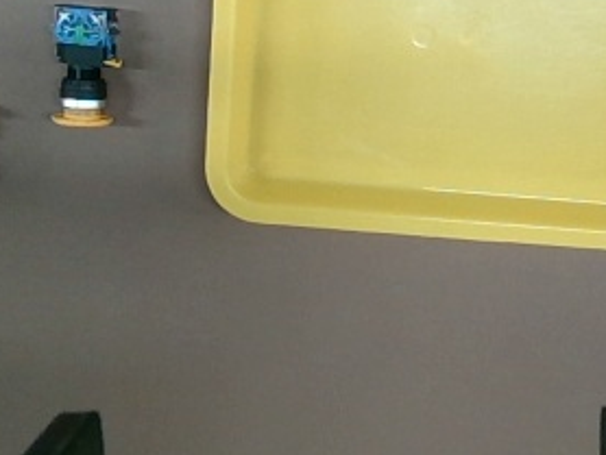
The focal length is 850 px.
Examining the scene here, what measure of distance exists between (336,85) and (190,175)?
12.0 cm

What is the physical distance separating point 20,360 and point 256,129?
246mm

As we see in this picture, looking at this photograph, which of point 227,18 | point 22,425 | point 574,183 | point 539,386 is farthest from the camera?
point 22,425

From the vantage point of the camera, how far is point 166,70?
0.580 meters

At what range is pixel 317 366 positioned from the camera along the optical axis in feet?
2.092

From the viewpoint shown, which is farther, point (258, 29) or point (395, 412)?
point (395, 412)

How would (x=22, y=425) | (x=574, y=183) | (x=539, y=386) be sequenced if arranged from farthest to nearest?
(x=22, y=425)
(x=539, y=386)
(x=574, y=183)

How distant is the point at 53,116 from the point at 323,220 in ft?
0.622

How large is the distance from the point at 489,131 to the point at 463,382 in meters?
0.189

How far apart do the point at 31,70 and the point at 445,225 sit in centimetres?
30.1

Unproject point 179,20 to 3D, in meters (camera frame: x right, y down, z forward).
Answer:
(-0.082, -0.140, 0.568)

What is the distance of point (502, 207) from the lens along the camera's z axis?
58.1cm

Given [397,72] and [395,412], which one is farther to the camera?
[395,412]

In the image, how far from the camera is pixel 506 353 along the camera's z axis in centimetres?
62.1

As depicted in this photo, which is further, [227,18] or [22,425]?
[22,425]

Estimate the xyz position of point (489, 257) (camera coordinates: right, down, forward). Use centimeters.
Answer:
(13.3, 2.1, 59.9)

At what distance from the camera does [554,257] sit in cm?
59.5

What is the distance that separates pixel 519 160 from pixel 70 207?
12.44 inches

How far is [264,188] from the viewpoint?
591 millimetres

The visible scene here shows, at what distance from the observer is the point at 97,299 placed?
63.7 centimetres

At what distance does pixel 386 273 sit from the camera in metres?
0.610

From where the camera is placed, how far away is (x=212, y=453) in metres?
0.667

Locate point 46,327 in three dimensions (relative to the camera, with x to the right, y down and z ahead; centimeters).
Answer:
(-18.2, 6.9, 64.7)
